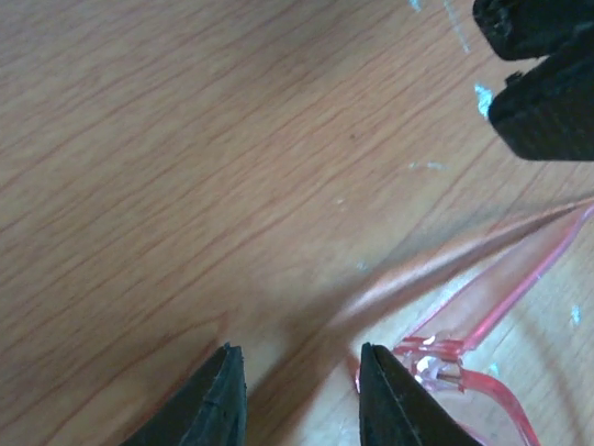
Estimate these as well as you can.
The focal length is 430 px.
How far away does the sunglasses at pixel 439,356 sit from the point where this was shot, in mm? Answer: 118 mm.
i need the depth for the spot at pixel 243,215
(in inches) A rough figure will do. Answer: 4 in.
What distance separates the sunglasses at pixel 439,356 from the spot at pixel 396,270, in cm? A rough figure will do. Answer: 3 cm.
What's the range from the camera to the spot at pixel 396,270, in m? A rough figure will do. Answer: 0.12 m.
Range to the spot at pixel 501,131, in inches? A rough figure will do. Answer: 3 in.
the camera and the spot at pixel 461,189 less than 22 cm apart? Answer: Yep.
